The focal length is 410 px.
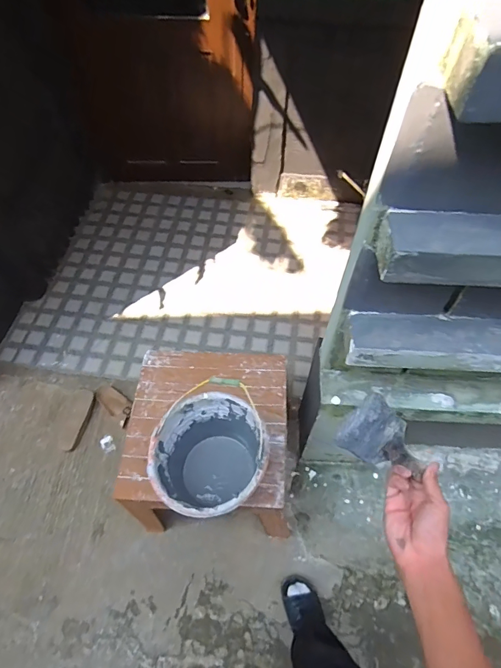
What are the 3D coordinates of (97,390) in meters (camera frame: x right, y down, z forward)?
(-0.635, 0.234, 1.717)

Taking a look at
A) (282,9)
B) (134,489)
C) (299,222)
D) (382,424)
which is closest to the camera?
(382,424)

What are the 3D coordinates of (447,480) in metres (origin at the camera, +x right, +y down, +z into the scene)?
(0.704, 0.522, 1.476)

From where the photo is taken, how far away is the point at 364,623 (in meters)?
1.29

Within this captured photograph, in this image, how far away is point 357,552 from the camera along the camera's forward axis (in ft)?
4.54

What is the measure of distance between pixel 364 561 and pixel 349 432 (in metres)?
1.13

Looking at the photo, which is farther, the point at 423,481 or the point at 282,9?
the point at 282,9

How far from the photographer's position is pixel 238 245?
2.19m

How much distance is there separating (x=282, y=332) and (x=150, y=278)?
722mm

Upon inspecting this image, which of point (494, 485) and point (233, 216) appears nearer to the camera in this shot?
point (494, 485)

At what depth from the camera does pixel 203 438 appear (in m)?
1.12

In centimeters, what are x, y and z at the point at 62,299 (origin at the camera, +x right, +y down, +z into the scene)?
(-91.3, -16.7, 201.4)

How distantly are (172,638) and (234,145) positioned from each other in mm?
2380

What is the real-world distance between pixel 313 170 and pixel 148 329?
4.083 ft

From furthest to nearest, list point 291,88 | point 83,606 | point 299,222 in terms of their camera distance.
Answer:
point 299,222, point 291,88, point 83,606

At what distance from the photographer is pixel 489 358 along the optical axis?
34.15 inches

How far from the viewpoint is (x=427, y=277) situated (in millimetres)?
668

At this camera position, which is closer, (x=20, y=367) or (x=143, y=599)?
(x=143, y=599)

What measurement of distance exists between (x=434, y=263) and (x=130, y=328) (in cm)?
149.0

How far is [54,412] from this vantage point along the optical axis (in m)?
1.68

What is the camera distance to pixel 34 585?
1349 millimetres

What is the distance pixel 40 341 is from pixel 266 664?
4.956ft

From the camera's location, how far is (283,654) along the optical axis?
1.25 m
